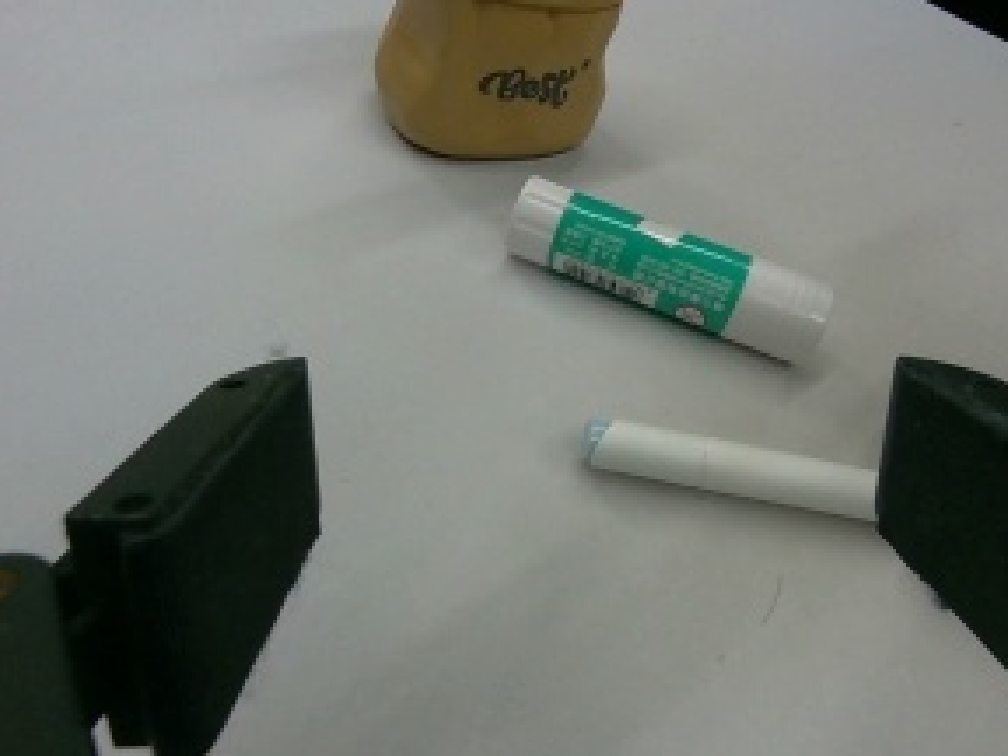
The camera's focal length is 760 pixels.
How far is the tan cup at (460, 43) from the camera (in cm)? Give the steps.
Physical span ~ 7.8 cm
Edges: (379, 43), (607, 43)
Span in pixels = 607 - 379 = 228 px
Depth = focal length * physical span / span in pixels = 760 * 7.8 / 228 = 26.0 cm
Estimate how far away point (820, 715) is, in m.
0.159
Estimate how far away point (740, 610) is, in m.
0.172
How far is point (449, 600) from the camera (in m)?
0.160
